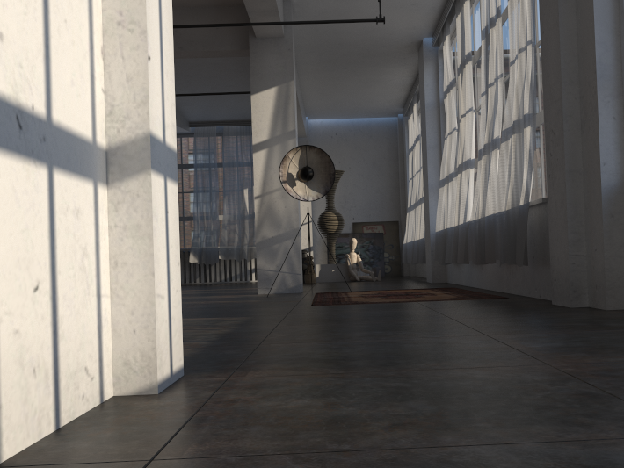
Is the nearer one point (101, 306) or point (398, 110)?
point (101, 306)

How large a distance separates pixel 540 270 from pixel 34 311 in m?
5.54

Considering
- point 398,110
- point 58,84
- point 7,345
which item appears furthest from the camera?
point 398,110

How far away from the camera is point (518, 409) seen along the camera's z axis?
74.1 inches

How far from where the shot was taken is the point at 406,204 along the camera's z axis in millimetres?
18815

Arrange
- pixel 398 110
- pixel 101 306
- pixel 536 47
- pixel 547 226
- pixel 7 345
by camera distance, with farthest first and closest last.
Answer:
pixel 398 110
pixel 536 47
pixel 547 226
pixel 101 306
pixel 7 345

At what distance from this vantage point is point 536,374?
243 centimetres

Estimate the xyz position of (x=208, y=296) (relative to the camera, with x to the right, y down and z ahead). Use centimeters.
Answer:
(-137, 84, 1052)

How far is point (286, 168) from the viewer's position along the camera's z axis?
33.0 ft

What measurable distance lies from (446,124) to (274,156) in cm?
301

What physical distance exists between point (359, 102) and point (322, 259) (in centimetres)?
416

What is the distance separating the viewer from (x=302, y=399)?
2.17m

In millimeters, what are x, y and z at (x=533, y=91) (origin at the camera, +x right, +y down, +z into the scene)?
(1883, -1210, 6522)

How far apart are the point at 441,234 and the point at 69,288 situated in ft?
32.8

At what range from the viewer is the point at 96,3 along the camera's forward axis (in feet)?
7.83

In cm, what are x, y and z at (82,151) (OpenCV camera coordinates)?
(-63, -23, 220)

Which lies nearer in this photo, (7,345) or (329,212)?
(7,345)

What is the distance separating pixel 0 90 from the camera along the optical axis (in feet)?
5.51

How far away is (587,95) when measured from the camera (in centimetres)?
530

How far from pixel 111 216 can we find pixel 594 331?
7.91 feet

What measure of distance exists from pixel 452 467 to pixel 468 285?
917cm

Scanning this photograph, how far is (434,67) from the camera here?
1264cm

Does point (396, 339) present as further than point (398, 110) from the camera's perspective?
No
